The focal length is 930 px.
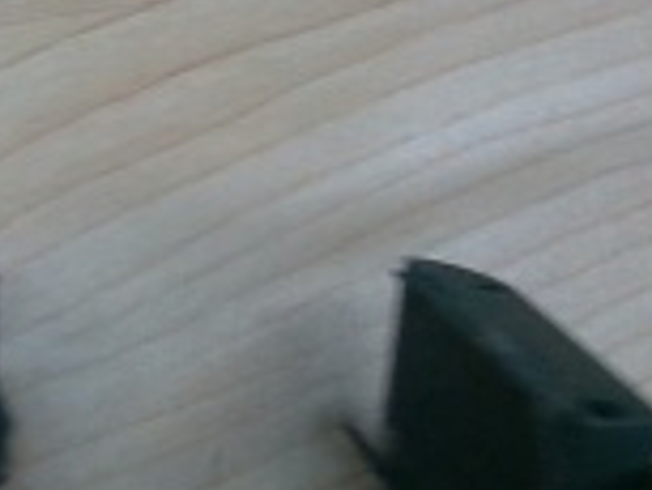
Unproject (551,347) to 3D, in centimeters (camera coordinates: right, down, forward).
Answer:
(1.8, 0.9, 8.4)

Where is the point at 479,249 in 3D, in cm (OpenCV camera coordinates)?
(2.0, 0.1, 13.3)

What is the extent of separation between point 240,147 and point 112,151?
18mm

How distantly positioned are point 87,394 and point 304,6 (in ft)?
0.234

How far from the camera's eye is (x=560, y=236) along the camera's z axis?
13.7 centimetres

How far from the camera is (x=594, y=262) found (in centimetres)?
13.7

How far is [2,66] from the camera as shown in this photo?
132 mm

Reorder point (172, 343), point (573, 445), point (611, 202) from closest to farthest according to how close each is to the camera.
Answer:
1. point (573, 445)
2. point (172, 343)
3. point (611, 202)

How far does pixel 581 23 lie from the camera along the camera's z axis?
0.157 meters

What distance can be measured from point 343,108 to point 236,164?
19 mm

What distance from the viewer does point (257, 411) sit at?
11.5 cm

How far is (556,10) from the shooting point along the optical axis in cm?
15.8

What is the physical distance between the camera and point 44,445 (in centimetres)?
10.7

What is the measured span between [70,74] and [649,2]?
92mm

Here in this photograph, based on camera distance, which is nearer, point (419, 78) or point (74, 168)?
point (74, 168)

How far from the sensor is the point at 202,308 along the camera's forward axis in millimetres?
120

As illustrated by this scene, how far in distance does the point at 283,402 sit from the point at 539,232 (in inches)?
1.75

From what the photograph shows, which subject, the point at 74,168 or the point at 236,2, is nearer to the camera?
the point at 74,168

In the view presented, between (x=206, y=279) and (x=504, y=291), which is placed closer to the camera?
(x=504, y=291)

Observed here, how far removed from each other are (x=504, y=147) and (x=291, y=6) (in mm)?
39

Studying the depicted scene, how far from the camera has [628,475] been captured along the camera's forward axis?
7.6 centimetres

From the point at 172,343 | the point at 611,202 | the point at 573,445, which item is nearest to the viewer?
the point at 573,445

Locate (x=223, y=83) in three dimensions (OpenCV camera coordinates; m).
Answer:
(-0.015, -0.024, 0.138)
